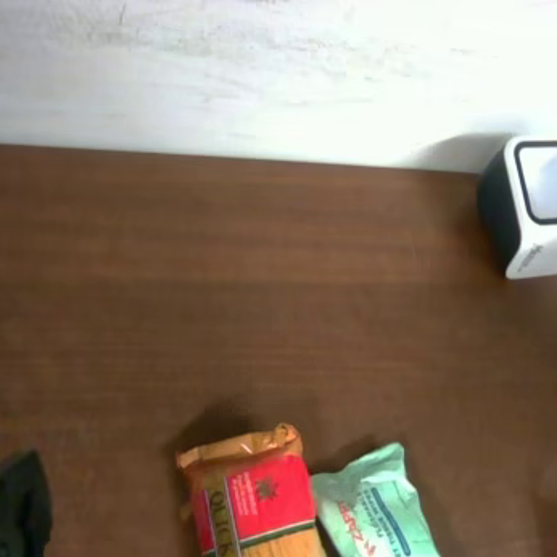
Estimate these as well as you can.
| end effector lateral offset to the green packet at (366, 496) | Right: 0.04 meters. |
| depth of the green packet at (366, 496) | 0.36 meters. |
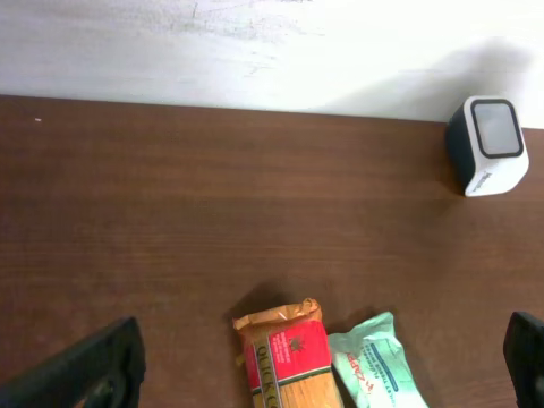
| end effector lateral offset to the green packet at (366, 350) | Right: 0.04 meters. |
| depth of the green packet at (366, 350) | 0.36 meters. |
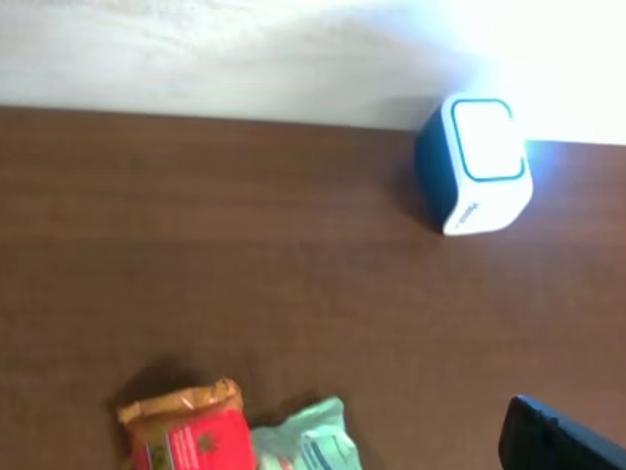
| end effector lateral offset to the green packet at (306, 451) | Right: 0.04 meters. |
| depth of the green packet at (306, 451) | 0.37 meters. |
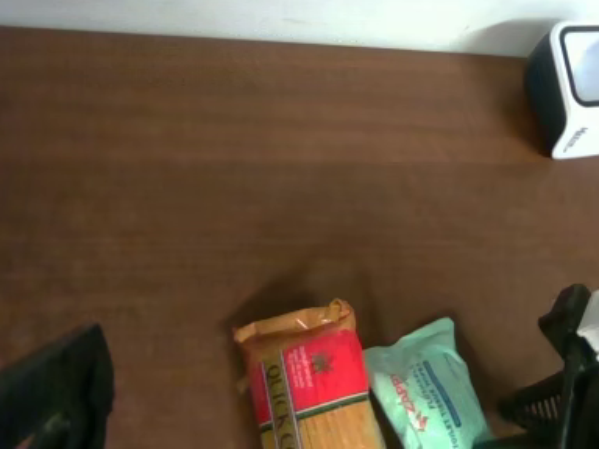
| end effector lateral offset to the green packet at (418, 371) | Right: 0.04 meters. |
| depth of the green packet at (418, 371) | 0.37 meters. |
